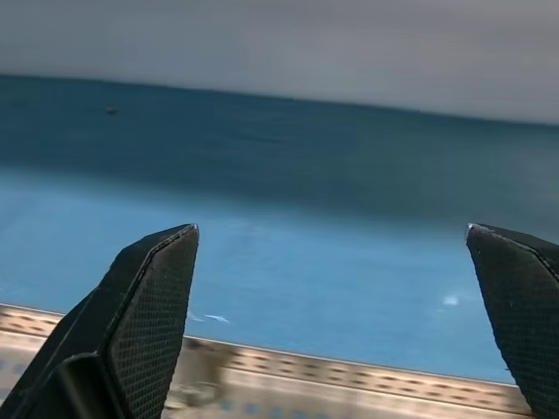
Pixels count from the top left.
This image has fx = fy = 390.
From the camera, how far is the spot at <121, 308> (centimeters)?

Approx. 6.5 cm

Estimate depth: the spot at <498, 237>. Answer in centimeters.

Approx. 8.7 cm

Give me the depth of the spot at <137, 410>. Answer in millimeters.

Approx. 66 mm

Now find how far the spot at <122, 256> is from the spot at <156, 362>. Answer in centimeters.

Approx. 2.1 cm

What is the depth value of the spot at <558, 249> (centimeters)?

Approx. 7.6 cm

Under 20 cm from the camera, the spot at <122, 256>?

Yes

